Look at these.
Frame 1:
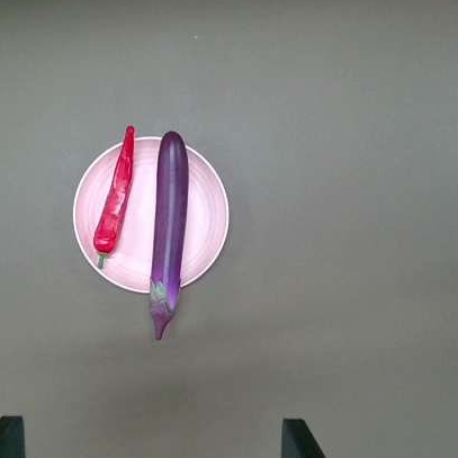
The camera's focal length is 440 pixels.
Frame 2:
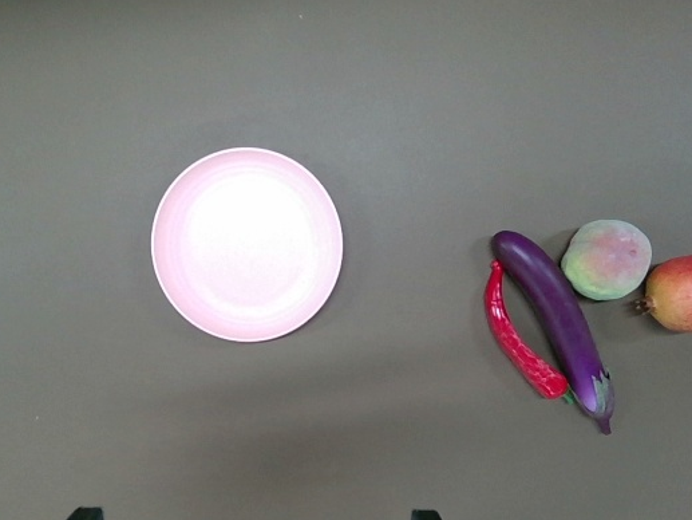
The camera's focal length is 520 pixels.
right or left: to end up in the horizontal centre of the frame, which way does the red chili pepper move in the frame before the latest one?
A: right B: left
A

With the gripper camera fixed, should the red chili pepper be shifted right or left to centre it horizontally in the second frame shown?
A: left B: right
A

